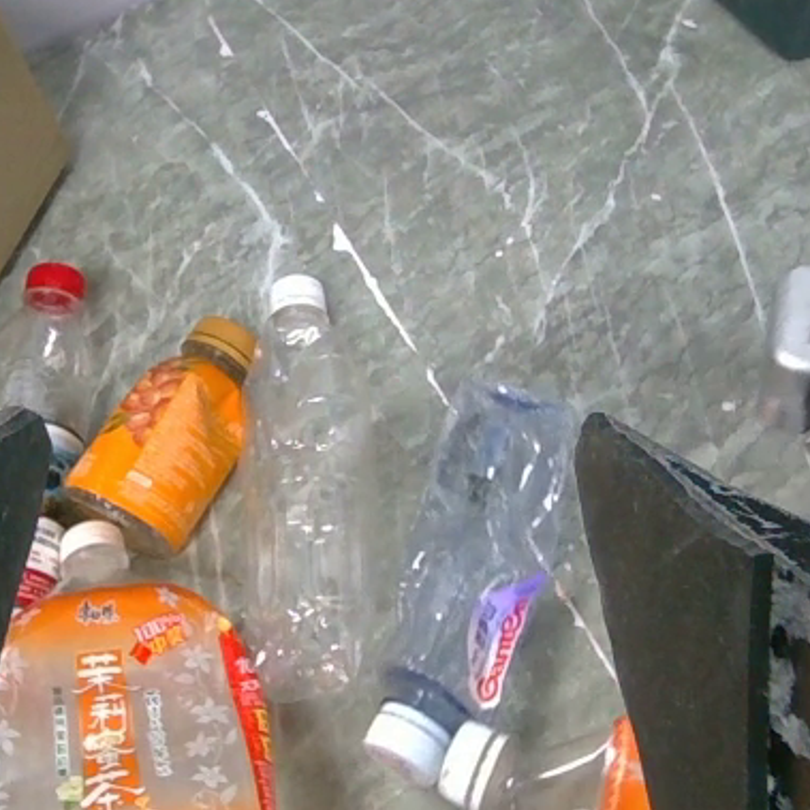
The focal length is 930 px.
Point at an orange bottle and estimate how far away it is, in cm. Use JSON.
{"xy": [144, 484], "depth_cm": 41.5}
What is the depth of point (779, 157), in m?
0.511
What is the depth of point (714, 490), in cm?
10.6
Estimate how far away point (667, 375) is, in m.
0.457
